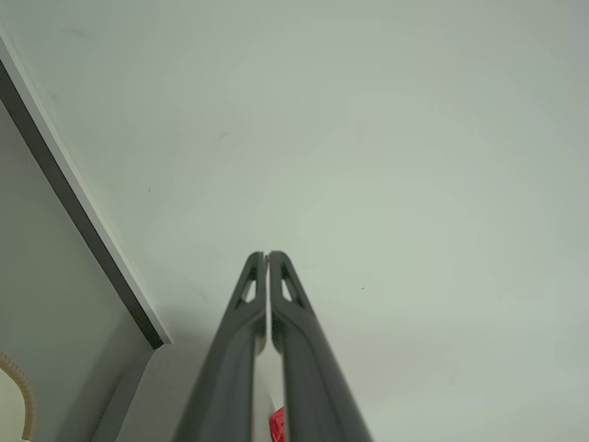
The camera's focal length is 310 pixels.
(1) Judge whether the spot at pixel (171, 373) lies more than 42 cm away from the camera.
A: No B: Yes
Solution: B: Yes
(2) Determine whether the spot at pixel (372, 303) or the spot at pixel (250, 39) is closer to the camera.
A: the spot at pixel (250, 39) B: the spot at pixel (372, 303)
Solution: A: the spot at pixel (250, 39)
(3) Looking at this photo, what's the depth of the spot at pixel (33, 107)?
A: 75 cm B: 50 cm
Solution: B: 50 cm
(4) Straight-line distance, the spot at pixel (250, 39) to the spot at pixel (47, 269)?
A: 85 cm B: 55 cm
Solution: B: 55 cm
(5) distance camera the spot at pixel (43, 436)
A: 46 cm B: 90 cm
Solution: A: 46 cm
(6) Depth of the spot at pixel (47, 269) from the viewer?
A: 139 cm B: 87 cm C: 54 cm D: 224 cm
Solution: C: 54 cm
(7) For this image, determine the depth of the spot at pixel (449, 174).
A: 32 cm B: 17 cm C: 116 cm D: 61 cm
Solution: D: 61 cm
